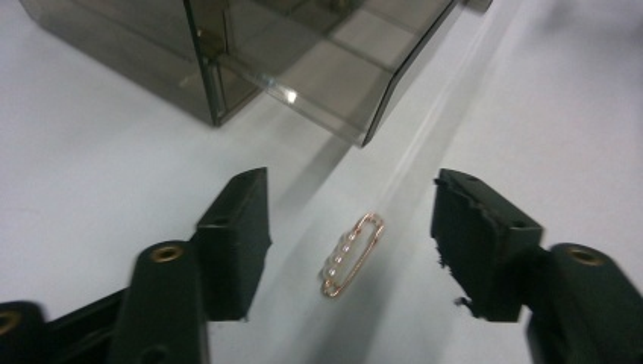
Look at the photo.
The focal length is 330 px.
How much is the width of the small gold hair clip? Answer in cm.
1.2 centimetres, roughly.

